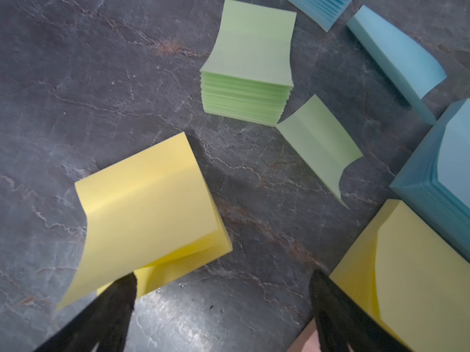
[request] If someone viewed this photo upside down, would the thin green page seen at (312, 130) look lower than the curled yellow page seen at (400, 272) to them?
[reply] yes
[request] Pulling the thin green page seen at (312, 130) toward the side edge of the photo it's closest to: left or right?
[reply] right
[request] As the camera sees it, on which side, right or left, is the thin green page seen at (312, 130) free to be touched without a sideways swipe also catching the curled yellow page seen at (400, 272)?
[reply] left
